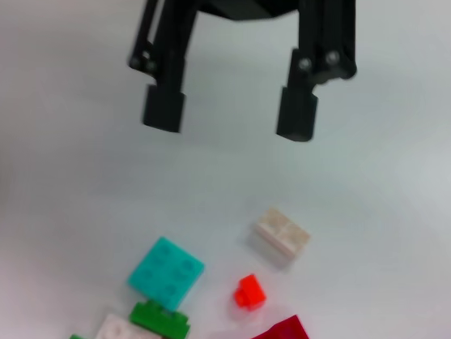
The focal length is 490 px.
depth at the beige block (cm): 29
the beige block estimated length (cm): 3
the beige block est. width (cm): 2
